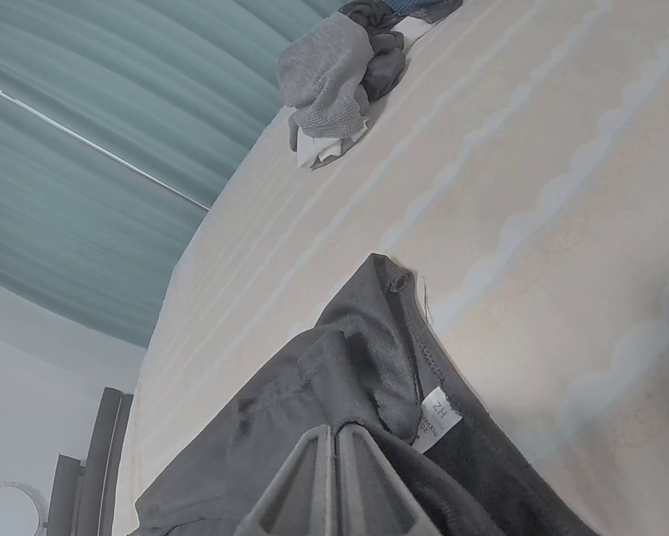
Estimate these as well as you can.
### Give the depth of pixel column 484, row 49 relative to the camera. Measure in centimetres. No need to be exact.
It's roughly 22 centimetres from the lens.

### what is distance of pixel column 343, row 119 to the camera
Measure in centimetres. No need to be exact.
Its depth is about 29 centimetres.

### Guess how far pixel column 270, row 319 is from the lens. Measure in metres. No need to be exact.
Its depth is about 0.28 metres.

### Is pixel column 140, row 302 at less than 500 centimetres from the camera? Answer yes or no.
yes

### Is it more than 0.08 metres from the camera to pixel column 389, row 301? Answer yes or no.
yes

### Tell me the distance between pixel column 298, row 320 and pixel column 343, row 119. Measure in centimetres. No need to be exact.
It comes to 22 centimetres.

